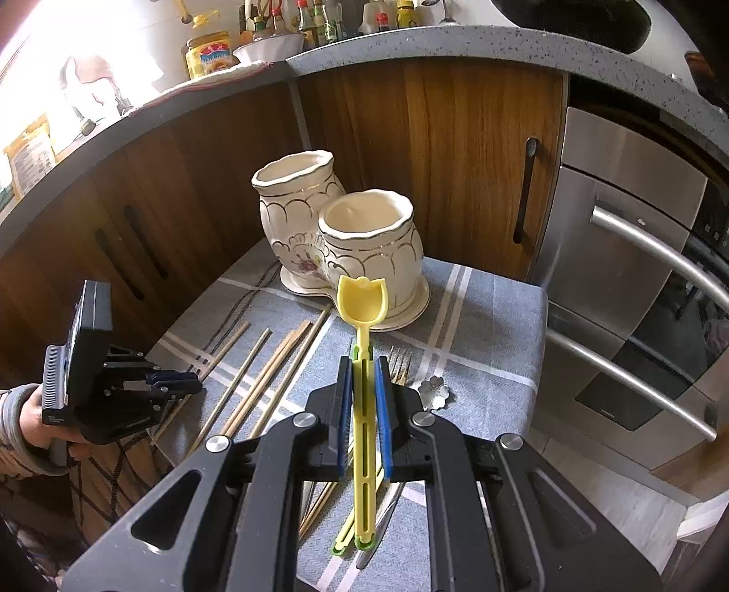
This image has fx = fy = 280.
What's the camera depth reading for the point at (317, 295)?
30.8 cm from the camera.
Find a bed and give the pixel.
I can't tell, because I don't see any bed.
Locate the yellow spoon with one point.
(362, 303)
